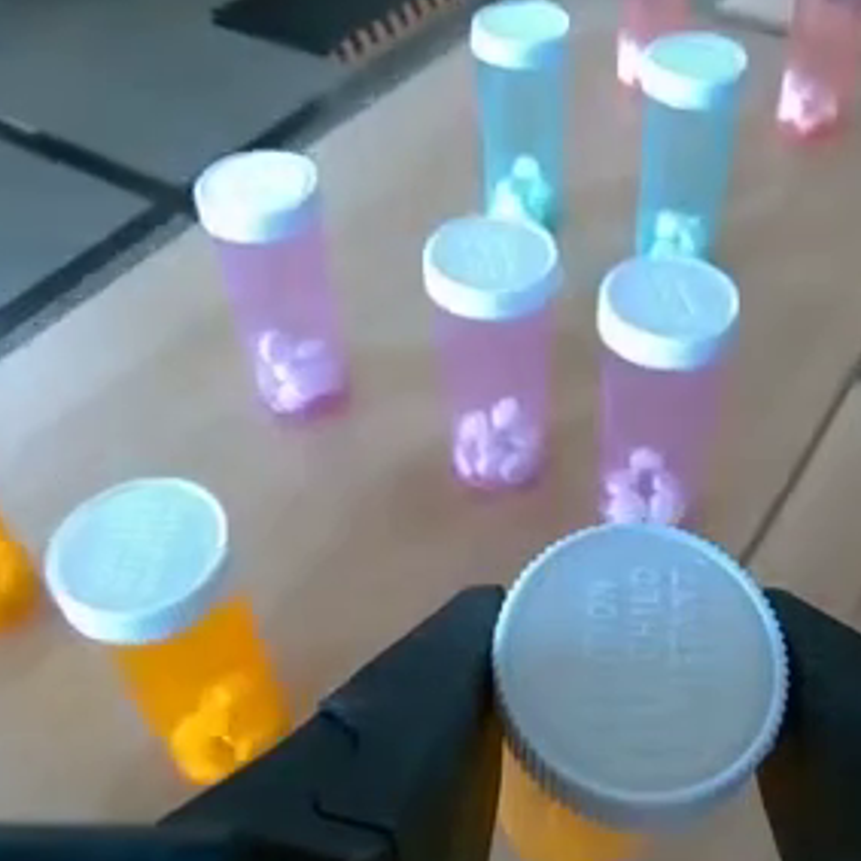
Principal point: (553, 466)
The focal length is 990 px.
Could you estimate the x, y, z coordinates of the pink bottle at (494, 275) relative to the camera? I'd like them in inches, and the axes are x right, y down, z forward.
(-0.4, -1.4, 7.5)

